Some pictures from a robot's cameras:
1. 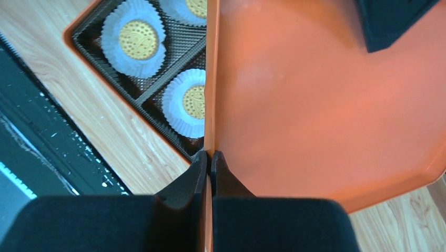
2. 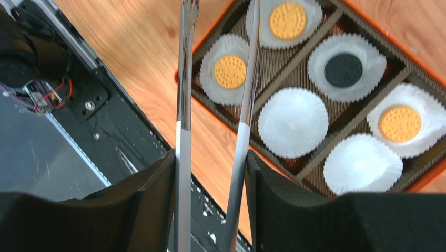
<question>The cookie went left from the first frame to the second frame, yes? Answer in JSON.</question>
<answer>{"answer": "no"}</answer>
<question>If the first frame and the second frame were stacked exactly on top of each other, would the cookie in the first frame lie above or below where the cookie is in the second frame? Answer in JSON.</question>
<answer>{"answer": "above"}</answer>
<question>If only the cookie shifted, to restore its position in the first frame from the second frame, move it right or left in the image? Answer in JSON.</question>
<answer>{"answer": "left"}</answer>
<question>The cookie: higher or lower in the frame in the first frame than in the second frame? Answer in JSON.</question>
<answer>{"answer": "higher"}</answer>
